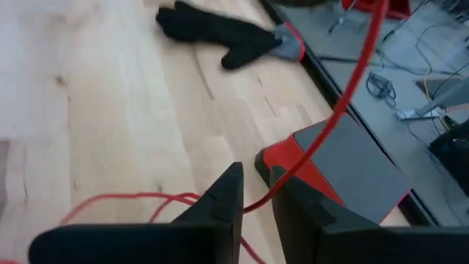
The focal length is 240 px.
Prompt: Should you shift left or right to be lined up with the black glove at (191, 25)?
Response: left

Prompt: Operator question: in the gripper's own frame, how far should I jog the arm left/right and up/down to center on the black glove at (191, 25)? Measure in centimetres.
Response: left by 6.8 centimetres and up by 7.9 centimetres

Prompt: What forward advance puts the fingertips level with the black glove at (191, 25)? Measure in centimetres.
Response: 23.9 centimetres

